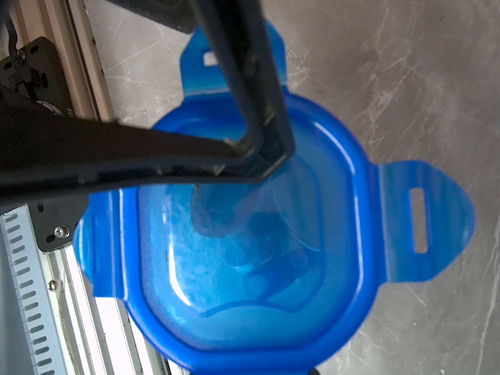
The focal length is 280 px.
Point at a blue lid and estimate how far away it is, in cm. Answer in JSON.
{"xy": [247, 272], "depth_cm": 8.1}
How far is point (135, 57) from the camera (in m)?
0.268
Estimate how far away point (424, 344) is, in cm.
20.7
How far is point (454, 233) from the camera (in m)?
0.077
